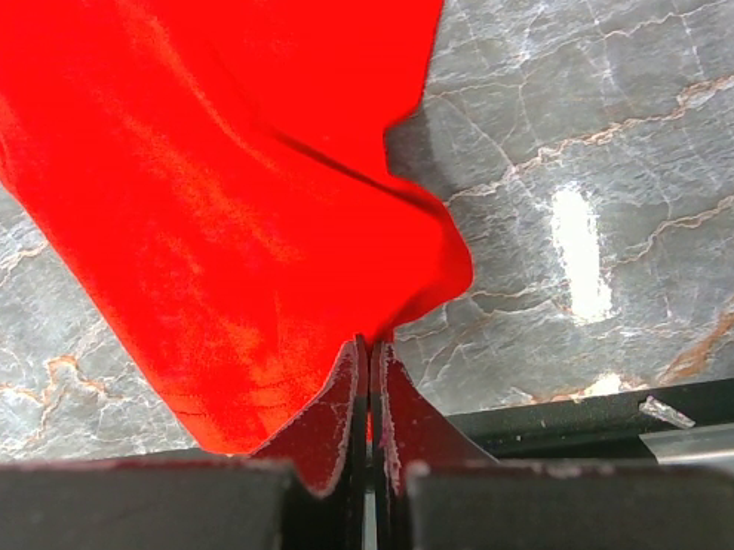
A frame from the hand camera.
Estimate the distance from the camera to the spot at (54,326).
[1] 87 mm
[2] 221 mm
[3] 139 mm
2
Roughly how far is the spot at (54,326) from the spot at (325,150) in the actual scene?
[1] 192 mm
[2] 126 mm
2
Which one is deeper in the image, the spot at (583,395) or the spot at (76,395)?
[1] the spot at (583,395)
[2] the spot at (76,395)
2
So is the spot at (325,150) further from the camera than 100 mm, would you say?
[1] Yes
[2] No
1
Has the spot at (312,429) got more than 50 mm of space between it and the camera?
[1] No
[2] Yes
2
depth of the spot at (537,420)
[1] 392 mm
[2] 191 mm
2
